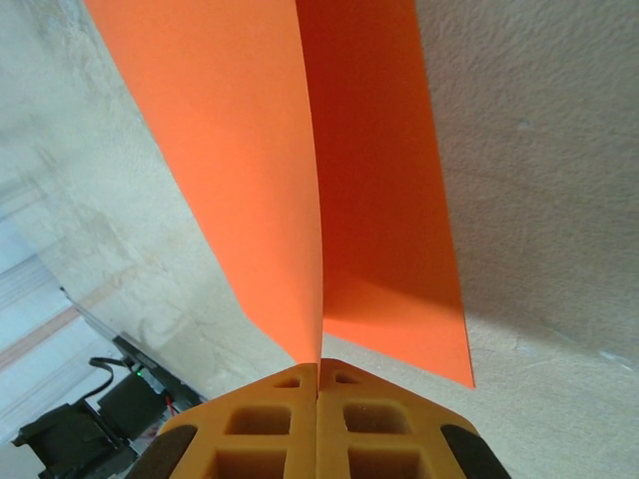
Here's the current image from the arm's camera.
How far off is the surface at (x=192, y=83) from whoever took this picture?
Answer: approximately 10.5 centimeters
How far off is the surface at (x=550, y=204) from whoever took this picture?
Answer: approximately 6.4 centimeters
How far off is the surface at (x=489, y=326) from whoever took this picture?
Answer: approximately 8.9 centimeters
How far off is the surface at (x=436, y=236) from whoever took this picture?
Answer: approximately 8.2 centimeters
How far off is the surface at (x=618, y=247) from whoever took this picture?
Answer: approximately 6.1 centimeters
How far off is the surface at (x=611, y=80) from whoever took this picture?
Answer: approximately 5.0 centimeters
